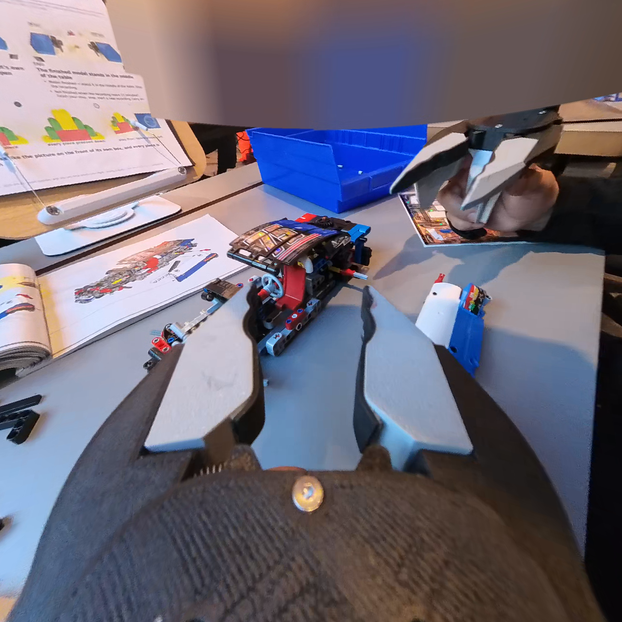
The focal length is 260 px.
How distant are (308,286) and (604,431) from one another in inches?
9.46

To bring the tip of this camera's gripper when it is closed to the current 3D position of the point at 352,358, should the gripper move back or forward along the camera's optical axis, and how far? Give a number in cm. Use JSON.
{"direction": "forward", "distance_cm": 6.7}

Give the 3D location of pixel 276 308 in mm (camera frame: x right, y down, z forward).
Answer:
(-31, -3, 237)

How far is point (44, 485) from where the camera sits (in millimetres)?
165

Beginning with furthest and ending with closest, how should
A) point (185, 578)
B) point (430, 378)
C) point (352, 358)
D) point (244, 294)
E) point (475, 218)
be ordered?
point (475, 218)
point (352, 358)
point (244, 294)
point (430, 378)
point (185, 578)

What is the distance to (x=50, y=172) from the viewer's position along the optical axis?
13.37 inches

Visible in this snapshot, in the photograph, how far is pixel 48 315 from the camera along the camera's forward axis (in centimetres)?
28.5

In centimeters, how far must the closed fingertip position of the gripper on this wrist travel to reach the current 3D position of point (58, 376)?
24.5

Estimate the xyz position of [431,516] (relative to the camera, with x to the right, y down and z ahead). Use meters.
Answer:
(0.021, 0.037, 0.047)

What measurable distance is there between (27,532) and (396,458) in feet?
0.71

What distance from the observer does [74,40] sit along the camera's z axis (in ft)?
1.21

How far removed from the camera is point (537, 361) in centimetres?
20.4

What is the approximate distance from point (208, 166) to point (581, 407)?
3.99m

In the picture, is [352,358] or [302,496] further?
[352,358]

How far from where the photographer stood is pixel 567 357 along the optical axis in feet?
0.67

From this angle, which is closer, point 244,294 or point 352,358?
point 244,294

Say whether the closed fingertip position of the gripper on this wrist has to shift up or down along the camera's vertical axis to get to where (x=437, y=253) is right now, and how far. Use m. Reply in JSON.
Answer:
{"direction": "up", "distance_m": 0.057}

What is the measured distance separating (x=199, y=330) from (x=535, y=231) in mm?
393

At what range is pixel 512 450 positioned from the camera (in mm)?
61

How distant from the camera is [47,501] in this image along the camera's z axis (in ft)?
0.52

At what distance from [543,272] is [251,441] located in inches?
13.69

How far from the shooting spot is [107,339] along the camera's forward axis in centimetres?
25.9

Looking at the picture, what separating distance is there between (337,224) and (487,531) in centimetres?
29.0

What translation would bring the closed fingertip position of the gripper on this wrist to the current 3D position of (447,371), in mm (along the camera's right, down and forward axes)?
(42, 34, -71)

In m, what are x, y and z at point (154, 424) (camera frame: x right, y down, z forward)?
(-0.039, 0.029, 0.066)

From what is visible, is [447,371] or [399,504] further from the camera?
[447,371]

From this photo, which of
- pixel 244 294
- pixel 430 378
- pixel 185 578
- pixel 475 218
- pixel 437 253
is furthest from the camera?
pixel 437 253
